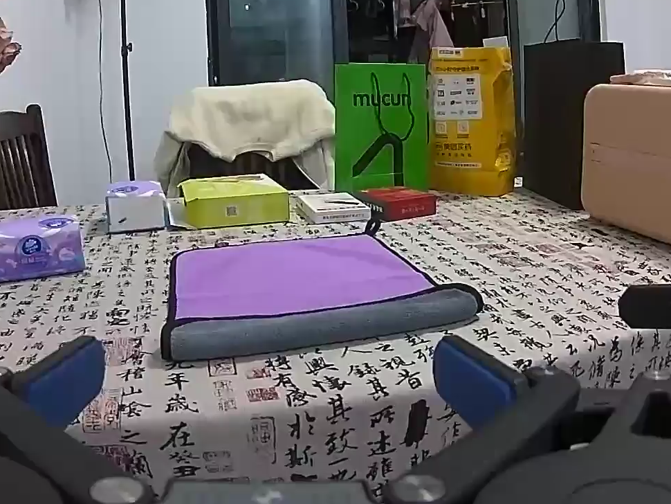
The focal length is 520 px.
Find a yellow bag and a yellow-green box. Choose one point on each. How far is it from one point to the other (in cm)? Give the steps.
Yellow bag: at (471, 81), depth ≈ 96.7 cm
Yellow-green box: at (213, 199), depth ≈ 83.4 cm
Gap in the image plane ≈ 55.5 cm
Depth gap = 96.7 − 83.4 = 13.3 cm
Distance = √(gap in the image plane² + depth gap²) = √(55.5² + 13.3²) = 57.1 cm
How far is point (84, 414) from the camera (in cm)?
33.6
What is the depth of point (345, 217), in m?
0.848
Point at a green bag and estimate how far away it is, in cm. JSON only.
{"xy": [378, 100], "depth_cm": 97.2}
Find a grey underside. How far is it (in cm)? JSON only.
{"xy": [198, 340], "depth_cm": 41.8}
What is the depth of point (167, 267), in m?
0.654
